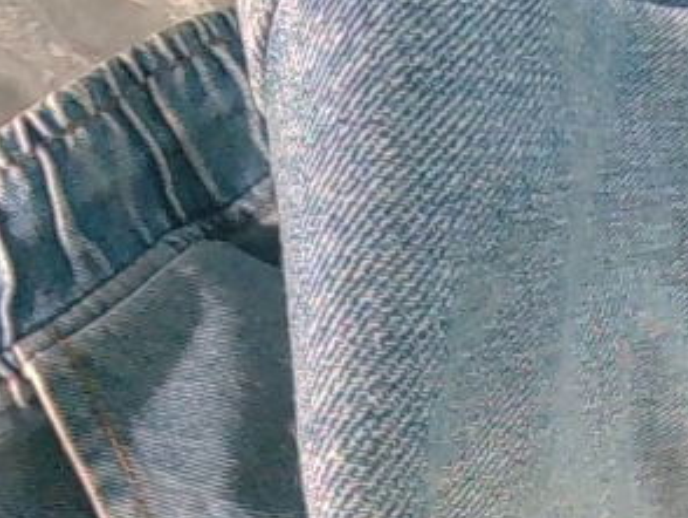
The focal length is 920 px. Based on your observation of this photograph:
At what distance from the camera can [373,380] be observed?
0.090 m

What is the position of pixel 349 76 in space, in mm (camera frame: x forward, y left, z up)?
(93, -1, 18)

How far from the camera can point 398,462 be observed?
0.290 feet

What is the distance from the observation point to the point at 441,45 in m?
0.092

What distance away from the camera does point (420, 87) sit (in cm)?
9.2

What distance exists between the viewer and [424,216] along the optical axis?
92 millimetres

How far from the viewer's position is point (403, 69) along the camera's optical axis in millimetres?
92

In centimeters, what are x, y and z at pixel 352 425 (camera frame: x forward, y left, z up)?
(8.9, -0.1, -1.6)

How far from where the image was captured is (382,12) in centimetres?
9.2

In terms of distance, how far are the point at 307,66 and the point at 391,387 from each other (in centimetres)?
3.4

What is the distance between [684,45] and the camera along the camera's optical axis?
15.6cm

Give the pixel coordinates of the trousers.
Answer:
(640,226)
